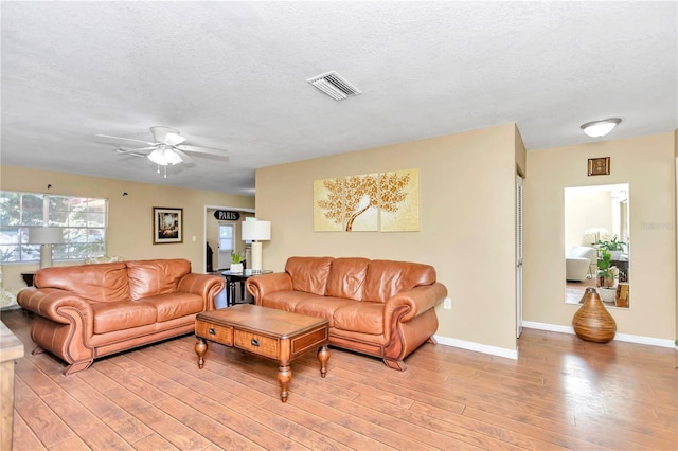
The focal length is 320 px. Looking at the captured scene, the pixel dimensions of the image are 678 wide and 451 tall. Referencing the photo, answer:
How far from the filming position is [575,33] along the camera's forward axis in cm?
181

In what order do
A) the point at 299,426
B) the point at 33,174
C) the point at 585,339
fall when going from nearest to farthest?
1. the point at 299,426
2. the point at 585,339
3. the point at 33,174

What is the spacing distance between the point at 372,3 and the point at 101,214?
673 centimetres

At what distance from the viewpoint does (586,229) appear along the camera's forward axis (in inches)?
159

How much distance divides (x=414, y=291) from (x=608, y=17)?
230cm

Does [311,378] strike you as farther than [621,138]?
No

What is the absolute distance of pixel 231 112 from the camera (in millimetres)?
3025

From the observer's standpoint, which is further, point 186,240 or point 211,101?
point 186,240

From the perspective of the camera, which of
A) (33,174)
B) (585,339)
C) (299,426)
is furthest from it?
(33,174)

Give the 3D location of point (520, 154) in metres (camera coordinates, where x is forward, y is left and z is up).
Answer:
(3.79, -2.12, 0.84)

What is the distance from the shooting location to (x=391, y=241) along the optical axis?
13.5 ft

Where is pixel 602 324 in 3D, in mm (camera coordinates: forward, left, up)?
(3604, -2919, -1098)

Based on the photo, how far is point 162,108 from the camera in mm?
2873

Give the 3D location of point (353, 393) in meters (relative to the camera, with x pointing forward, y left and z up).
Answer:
(2.50, -0.11, -1.29)

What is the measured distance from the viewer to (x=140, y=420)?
2.12 metres

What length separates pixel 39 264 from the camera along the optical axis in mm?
5422

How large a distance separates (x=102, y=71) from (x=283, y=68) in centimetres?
124

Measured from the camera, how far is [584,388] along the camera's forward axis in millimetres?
2582

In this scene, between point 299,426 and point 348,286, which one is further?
point 348,286

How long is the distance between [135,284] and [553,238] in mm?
5266

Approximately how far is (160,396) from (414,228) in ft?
9.77

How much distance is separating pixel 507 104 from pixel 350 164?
2.16 metres

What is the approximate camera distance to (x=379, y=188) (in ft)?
13.8
